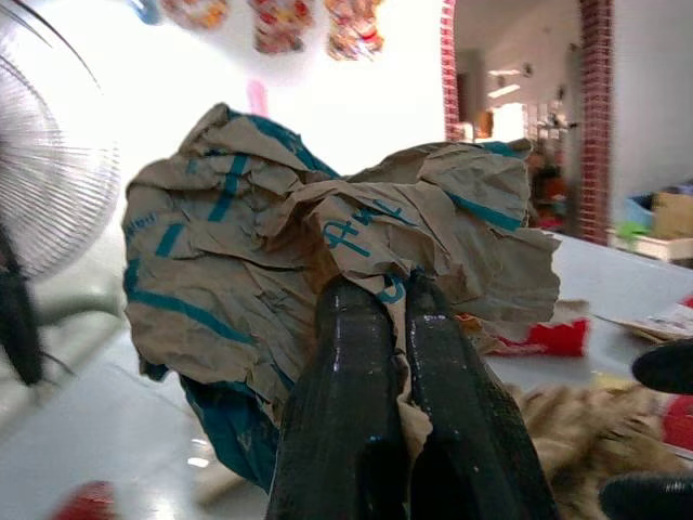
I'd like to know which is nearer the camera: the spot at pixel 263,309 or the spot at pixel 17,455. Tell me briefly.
The spot at pixel 263,309 sits closer.
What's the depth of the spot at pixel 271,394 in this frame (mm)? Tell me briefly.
It's roughly 100 millimetres from the lens.
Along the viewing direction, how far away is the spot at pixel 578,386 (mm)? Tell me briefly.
The spot at pixel 578,386 sits about 315 millimetres away.
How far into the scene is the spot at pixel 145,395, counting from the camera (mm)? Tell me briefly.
Roughly 365 millimetres from the viewpoint.
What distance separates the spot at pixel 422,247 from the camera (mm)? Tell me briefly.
Around 109 millimetres.
